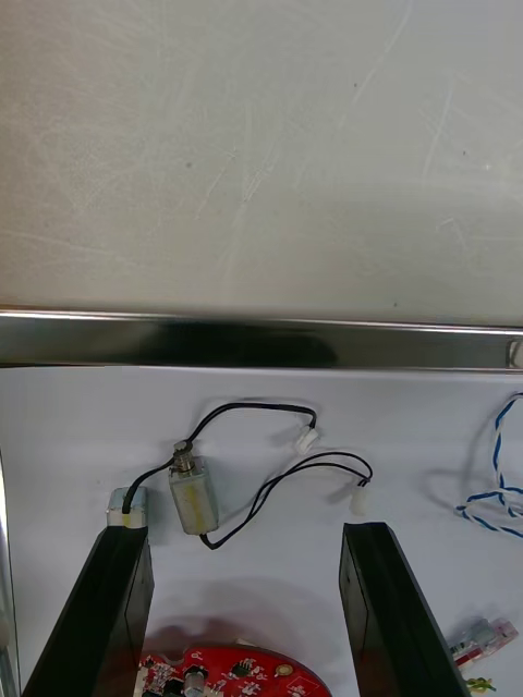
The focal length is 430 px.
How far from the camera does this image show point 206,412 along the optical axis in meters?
0.129

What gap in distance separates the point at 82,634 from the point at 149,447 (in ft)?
0.196

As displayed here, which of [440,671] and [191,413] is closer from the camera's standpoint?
[440,671]

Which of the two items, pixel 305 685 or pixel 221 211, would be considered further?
pixel 305 685

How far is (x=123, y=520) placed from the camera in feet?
0.410

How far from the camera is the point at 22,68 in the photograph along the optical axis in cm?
10.2

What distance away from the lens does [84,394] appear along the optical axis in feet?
0.400

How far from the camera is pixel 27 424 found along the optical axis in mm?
122

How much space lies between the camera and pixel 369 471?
14.3 centimetres

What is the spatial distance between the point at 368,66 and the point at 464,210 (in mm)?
49

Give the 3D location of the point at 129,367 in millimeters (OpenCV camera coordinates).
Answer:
(-35, 8, 121)

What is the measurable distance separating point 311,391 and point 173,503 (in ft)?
0.186

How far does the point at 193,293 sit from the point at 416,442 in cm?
8.9

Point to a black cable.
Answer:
(262, 407)

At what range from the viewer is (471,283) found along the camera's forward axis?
5.19 inches

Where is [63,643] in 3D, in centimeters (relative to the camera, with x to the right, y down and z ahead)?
(-3.2, 5.1, 7.1)

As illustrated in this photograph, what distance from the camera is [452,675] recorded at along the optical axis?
0.066 m

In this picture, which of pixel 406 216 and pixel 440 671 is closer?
pixel 440 671
